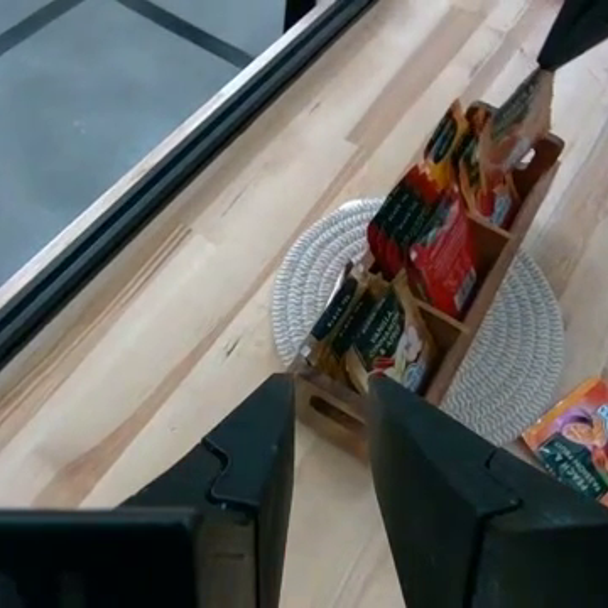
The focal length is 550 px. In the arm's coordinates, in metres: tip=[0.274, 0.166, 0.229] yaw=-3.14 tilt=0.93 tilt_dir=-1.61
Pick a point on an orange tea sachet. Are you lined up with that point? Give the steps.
Orange tea sachet: at (588, 439)
Going straight down, the gripper lands at: (290, 568)
Error right in the image ≈ 0.185 m
Error up in the image ≈ 0.072 m
Image right, in the arm's axes = (cos(yaw), sin(yaw)) = (cos(-3.14), sin(-3.14)) = (-1.000, -0.002)
Image up, in the arm's axes = (-sin(yaw), cos(yaw)) = (0.002, -1.000)
Move = error right * image right + error up * image up = 0.185 * (-1.000, -0.002) + 0.072 * (0.002, -1.000) = (-0.185, -0.072) m
Goal = tip + move = (0.274, 0.166) + (-0.185, -0.072) = (0.089, 0.094) m
Distance to move = sqrt((-0.185)^2 + (-0.072)^2) = 0.199 m
Lined up (within 0.02 m)? 0.199 >= 0.02, so no
